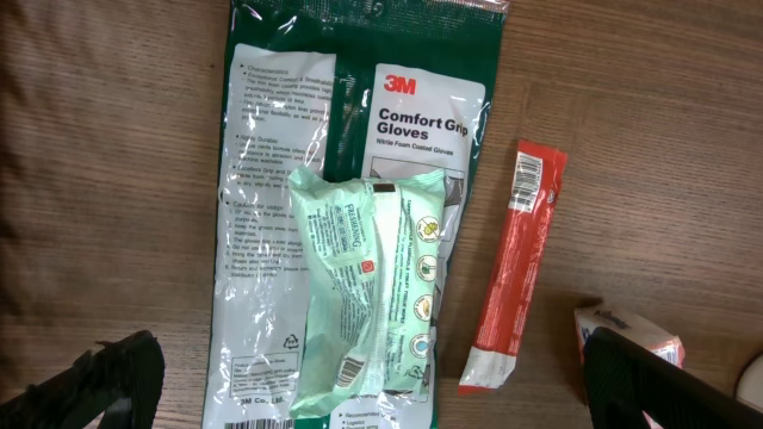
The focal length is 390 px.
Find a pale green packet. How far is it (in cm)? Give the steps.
Pixel: (366, 219)
Endpoints: (367, 179), (367, 393)
Size in pixels = 393 - 179 = 214 px
Actual size ≈ 10.8 cm
Depth = focal length · actual size / size in pixels = 390 · 10.8 / 214 = 19.7 cm
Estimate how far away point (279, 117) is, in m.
0.191
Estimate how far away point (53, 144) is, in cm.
19.6
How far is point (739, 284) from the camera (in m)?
0.257
